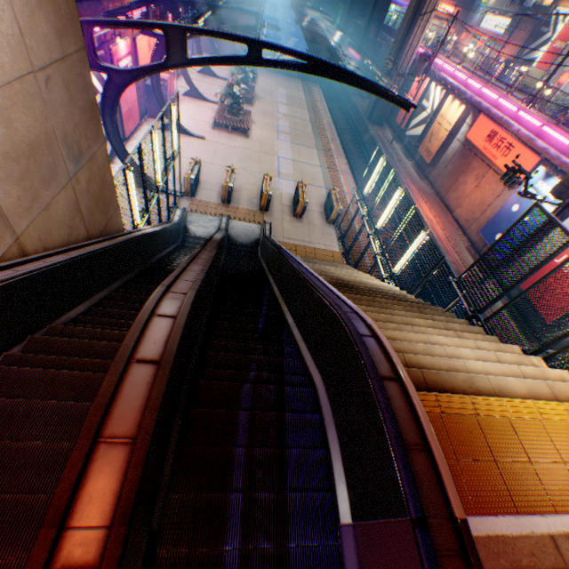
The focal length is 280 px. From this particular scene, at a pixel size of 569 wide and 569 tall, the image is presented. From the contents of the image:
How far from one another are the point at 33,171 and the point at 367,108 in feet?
118

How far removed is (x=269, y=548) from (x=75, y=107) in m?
6.32

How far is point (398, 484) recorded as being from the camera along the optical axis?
6.04 feet

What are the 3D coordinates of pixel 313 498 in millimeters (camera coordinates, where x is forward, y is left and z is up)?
(2498, -254, -1877)

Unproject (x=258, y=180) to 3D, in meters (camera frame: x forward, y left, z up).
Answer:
(17.81, 1.64, 6.48)

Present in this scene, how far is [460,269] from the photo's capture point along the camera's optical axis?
55.5ft

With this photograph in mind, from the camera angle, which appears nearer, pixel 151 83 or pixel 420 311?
pixel 420 311

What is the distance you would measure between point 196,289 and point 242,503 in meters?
2.01

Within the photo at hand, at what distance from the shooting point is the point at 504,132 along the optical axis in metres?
17.4

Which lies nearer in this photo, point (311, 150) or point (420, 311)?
point (420, 311)

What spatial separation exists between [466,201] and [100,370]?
910 inches

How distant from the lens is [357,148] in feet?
95.1

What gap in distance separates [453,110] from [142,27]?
21.3 meters

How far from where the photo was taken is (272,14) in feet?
66.1

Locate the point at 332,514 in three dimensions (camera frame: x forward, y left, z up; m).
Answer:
(2.46, -0.41, -1.98)

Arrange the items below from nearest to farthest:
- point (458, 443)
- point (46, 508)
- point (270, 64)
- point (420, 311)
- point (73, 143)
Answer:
point (46, 508) → point (458, 443) → point (73, 143) → point (420, 311) → point (270, 64)

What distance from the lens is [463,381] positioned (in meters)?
3.74

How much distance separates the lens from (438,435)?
3164mm

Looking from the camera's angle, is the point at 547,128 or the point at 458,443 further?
the point at 547,128

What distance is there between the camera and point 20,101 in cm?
346

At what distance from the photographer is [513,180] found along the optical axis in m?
11.1

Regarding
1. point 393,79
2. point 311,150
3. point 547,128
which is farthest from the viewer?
point 393,79

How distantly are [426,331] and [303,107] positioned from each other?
101 feet
